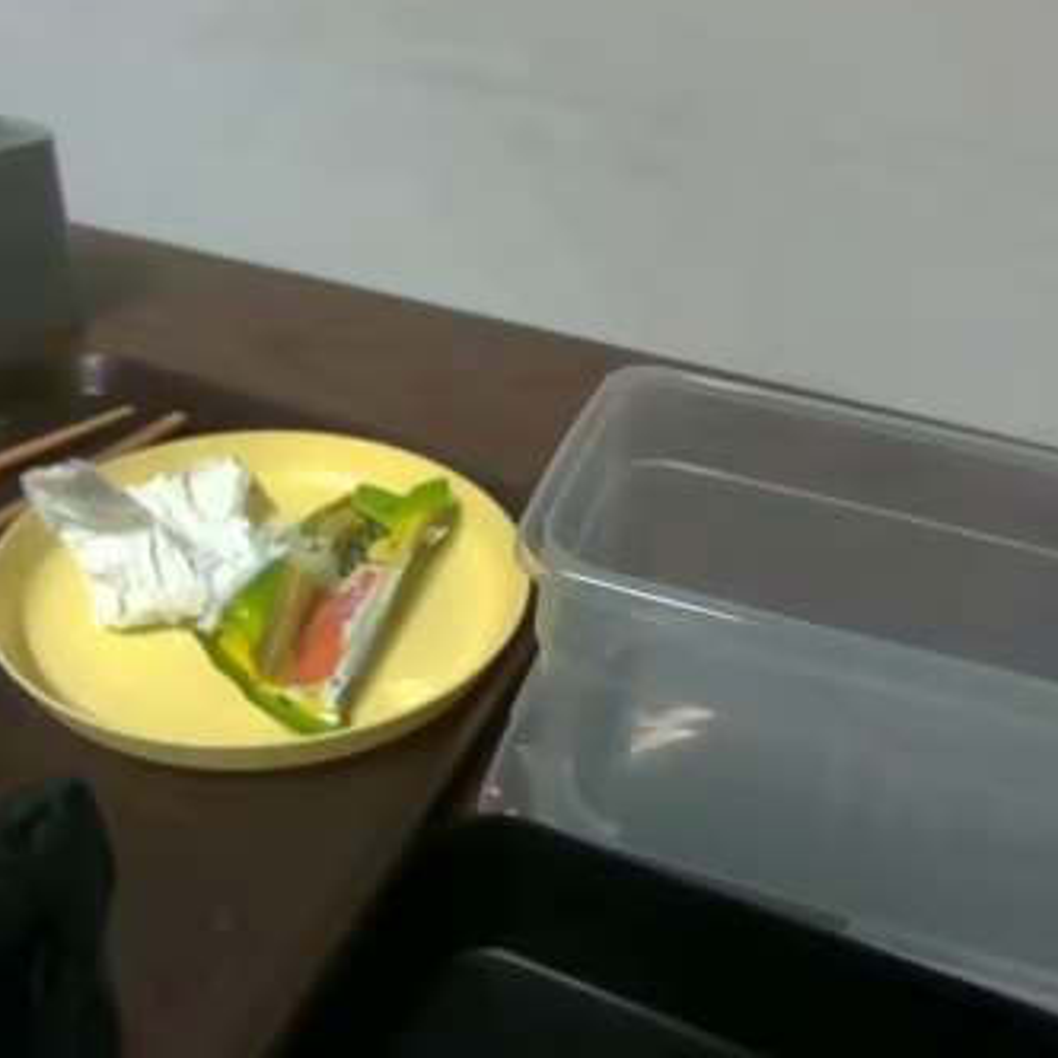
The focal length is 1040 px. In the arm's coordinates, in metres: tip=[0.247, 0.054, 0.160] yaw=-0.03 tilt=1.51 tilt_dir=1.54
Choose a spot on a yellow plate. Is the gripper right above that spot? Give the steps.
Yellow plate: pixel (135, 689)
Going straight down, the gripper lands: below the image
Error right in the image ≈ -0.136 m
Error up in the image ≈ 0.190 m
Image right, in the arm's axes = (cos(yaw), sin(yaw)) = (cos(-0.03), sin(-0.03)) = (1.000, -0.030)
Image up, in the arm's axes = (-sin(yaw), cos(yaw)) = (0.030, 1.000)
Move = error right × image right + error up × image up = -0.136 × (1.000, -0.030) + 0.190 × (0.030, 1.000) = (-0.130, 0.194) m
Goal = tip + move = (0.247, 0.054) + (-0.130, 0.194) = (0.117, 0.248) m
Length of the move = √((-0.130)² + 0.194²) = 0.234 m
Lined up (within 0.02 m)? 0.234 ≥ 0.02, so no
